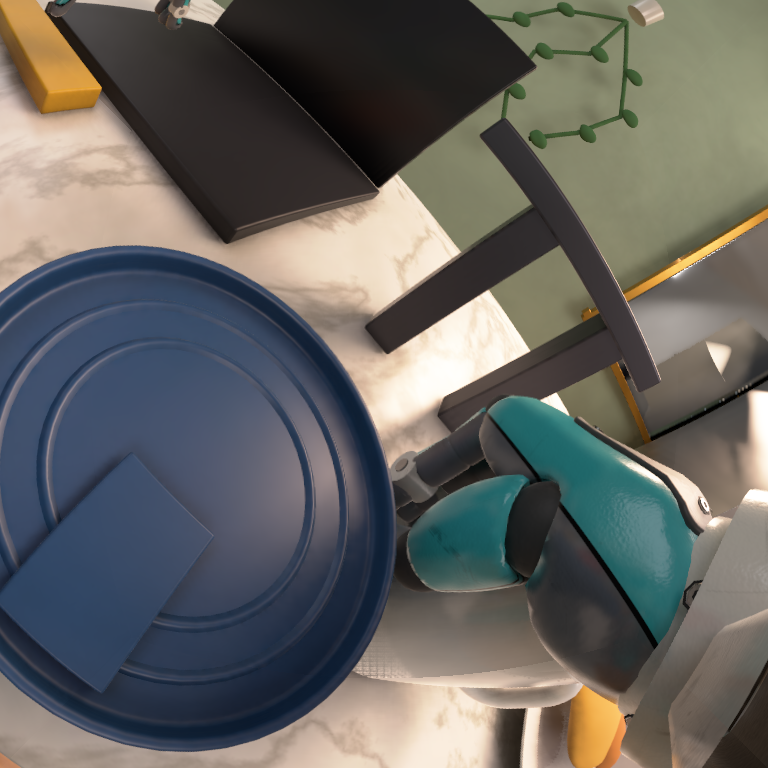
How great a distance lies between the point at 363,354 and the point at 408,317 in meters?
0.036

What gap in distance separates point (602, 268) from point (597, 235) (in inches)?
55.01

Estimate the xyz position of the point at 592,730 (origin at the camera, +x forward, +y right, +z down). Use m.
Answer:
(0.152, 0.146, 0.243)

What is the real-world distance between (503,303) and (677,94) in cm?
121.2

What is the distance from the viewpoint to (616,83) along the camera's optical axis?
34.76 inches

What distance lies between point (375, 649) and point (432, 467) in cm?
7.0

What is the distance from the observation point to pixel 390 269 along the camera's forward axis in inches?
12.38

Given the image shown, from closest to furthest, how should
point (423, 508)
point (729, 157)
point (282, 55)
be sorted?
1. point (423, 508)
2. point (282, 55)
3. point (729, 157)

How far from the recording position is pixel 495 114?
112.5 centimetres

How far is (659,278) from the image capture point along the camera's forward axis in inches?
44.23

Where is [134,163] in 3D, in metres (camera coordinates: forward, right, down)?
(0.151, -0.139, -0.123)

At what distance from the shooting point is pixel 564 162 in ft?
3.735

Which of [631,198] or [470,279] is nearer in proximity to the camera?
[470,279]

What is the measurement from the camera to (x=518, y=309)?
5.001 feet

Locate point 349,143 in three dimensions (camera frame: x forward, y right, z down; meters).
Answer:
(0.335, -0.036, -0.251)

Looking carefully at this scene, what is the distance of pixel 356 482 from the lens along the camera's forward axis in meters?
0.062

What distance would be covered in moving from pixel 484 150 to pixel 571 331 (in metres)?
1.355

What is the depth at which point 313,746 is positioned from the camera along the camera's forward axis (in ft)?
0.309

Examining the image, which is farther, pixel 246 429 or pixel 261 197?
pixel 261 197

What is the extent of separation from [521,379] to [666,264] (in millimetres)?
1516

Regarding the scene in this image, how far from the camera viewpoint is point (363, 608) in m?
0.049

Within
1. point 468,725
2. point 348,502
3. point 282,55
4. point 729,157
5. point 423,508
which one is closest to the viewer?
point 348,502

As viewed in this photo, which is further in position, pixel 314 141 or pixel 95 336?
pixel 314 141
